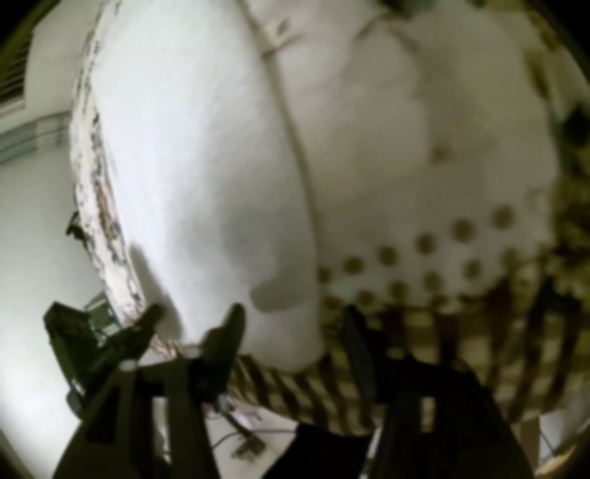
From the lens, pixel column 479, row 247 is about 8.7 centimeters away.
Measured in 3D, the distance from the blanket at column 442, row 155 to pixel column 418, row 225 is 3.7 centimeters.
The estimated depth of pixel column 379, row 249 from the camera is 11.7 centimeters.
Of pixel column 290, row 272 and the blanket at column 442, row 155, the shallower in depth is the blanket at column 442, row 155.
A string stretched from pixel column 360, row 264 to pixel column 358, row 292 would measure 1.9 centimeters.
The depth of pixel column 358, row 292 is 13.2 centimeters.
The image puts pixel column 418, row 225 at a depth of 10.2 centimeters.
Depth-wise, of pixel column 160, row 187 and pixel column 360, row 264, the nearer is pixel column 360, row 264.
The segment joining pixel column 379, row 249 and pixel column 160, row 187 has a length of 19.8 centimeters.
